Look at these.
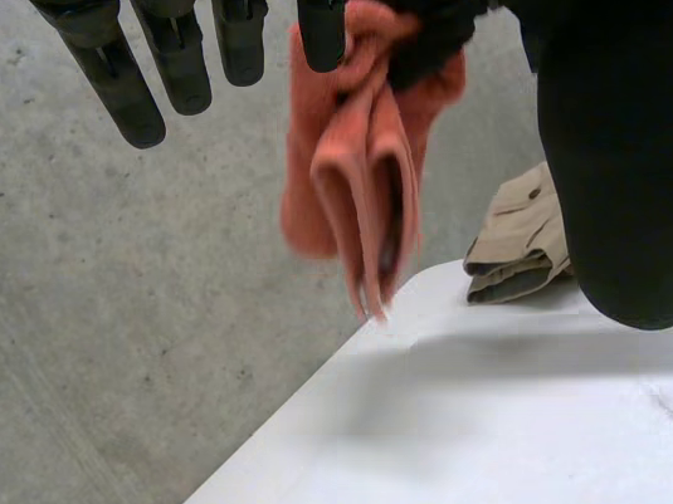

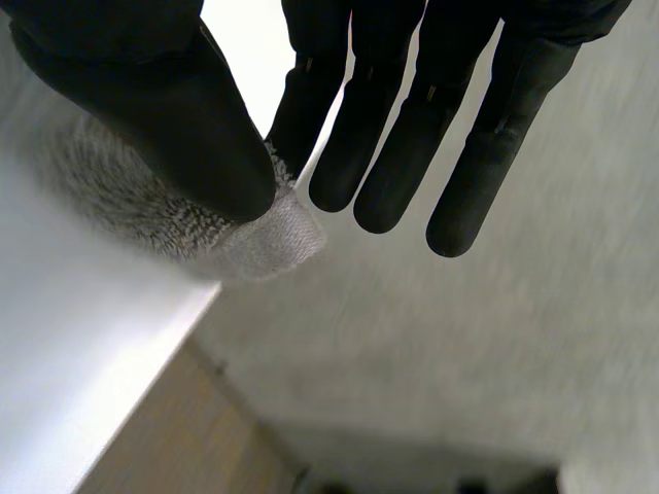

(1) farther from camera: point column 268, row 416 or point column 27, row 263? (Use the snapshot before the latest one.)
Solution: point column 268, row 416
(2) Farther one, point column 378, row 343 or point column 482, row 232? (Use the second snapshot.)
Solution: point column 378, row 343
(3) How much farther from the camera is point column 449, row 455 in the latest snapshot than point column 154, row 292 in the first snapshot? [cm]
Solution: 43.4cm
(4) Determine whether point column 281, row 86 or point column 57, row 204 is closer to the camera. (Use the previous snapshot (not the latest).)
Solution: point column 57, row 204
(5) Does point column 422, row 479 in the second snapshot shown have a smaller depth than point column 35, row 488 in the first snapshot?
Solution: no
